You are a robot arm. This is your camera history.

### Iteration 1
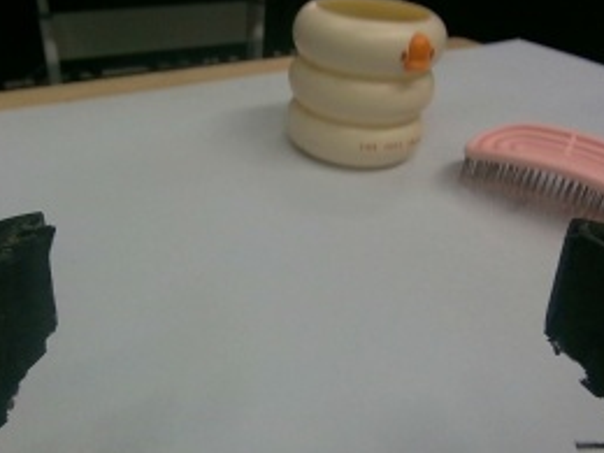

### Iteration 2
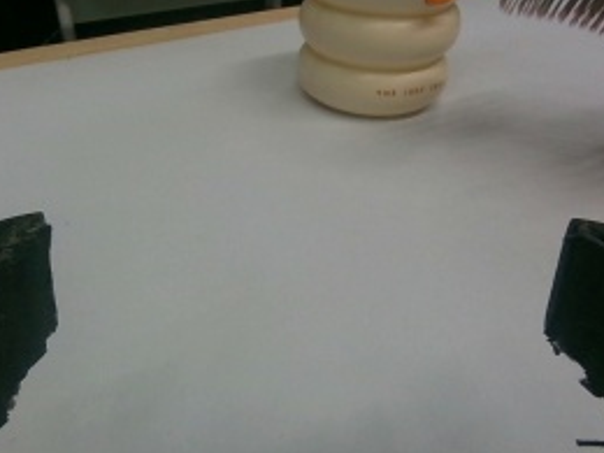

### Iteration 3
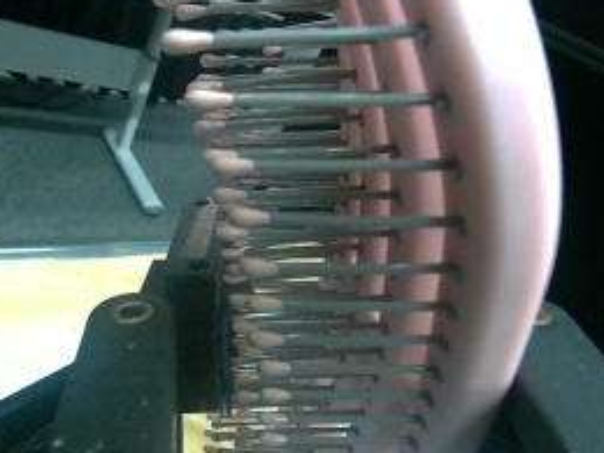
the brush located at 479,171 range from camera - 0.056m
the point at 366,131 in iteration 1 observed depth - 0.342m
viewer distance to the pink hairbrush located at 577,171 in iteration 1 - 0.321m
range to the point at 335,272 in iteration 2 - 0.223m
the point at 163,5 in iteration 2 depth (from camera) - 1.677m
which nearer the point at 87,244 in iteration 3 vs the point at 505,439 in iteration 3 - the point at 505,439 in iteration 3
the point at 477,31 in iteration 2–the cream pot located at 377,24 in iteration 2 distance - 0.229m
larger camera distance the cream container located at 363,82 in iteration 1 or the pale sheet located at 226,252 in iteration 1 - the cream container
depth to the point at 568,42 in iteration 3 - 1.133m
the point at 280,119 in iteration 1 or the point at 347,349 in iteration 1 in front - the point at 347,349 in iteration 1
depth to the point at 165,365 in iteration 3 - 0.063m
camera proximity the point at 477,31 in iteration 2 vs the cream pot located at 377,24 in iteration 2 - the cream pot located at 377,24 in iteration 2
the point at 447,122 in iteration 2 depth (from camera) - 0.337m
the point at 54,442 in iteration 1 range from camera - 0.173m
